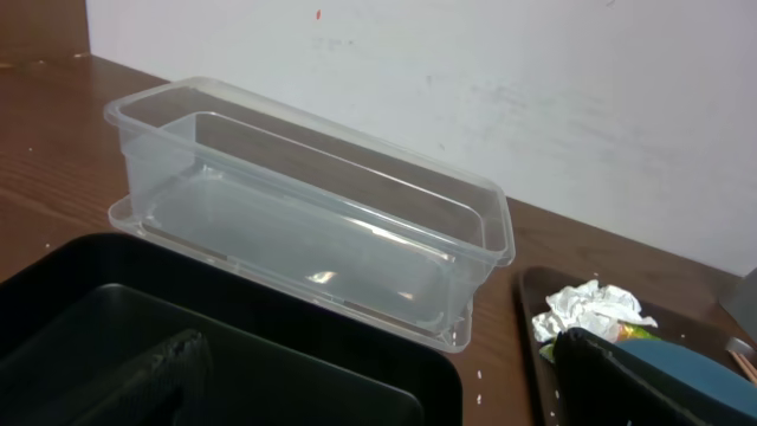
The TCP must translate sideways to align with the black tray located at x=311, y=368, by 5 centimetres left.
In the pointing direction, the distance still to close between the jaws and the black tray located at x=311, y=368 is 12 centimetres.
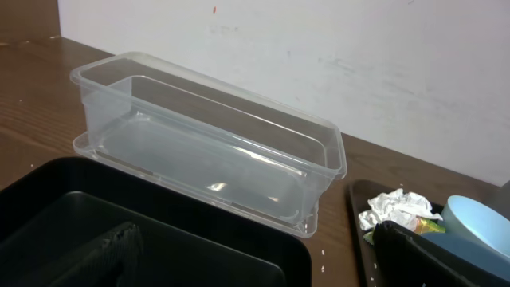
The TCP must translate sideways to align with the black tray located at x=209, y=248, by 5 centimetres left.
In the pointing direction, the distance still to close between the jaws and the pale blue bowl located at x=472, y=220 is 23 centimetres.
